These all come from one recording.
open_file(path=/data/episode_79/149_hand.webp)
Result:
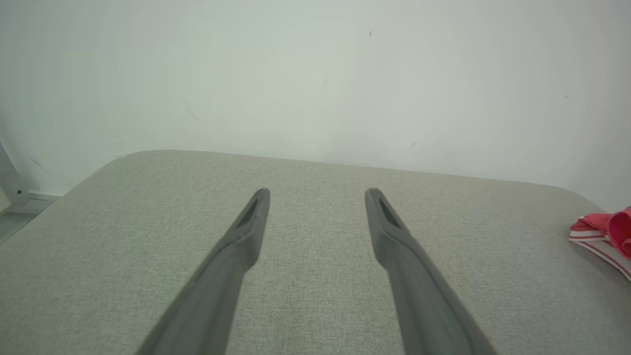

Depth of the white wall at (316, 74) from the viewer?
Close to 0.551m.
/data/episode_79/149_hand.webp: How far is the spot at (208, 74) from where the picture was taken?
0.540m, roughly.
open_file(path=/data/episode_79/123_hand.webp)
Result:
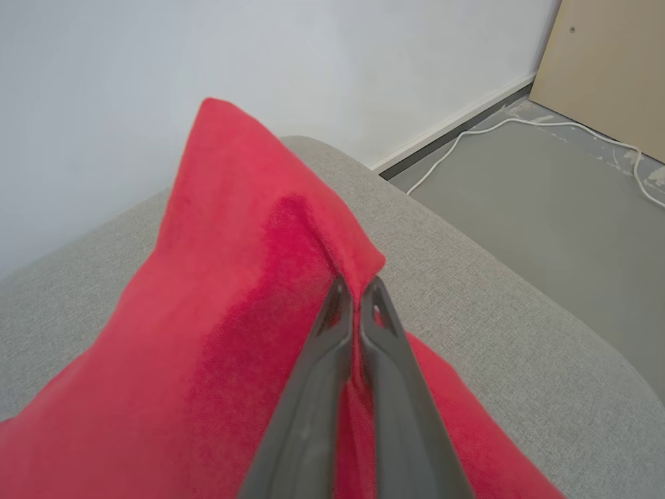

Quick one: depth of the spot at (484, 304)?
Depth: 0.250m.
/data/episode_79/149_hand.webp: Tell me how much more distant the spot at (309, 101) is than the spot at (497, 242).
Close to 0.259m.
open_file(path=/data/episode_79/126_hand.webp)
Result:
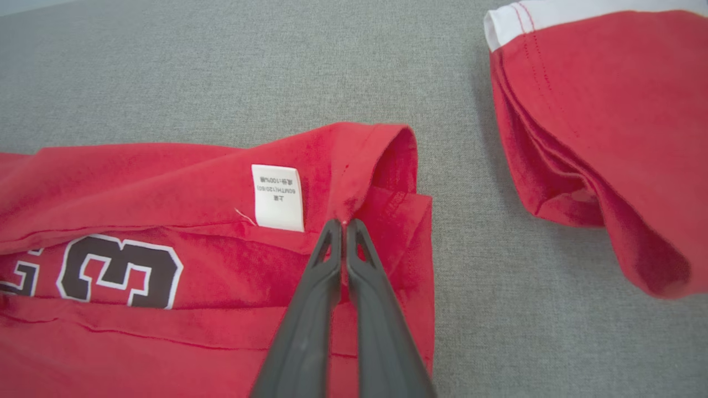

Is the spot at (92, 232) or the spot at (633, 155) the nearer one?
The spot at (633, 155) is nearer the lens.
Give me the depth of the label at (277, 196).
Roughly 0.142m.
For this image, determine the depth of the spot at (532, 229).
The camera is 0.145m from the spot at (532, 229).
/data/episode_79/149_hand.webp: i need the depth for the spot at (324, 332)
About 0.202m.
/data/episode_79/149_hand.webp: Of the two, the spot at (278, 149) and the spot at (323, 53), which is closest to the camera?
The spot at (323, 53) is closer to the camera.
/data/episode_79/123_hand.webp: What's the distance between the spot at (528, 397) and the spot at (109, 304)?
I get 0.320m.
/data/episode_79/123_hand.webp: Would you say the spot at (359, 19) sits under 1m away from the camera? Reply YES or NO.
YES
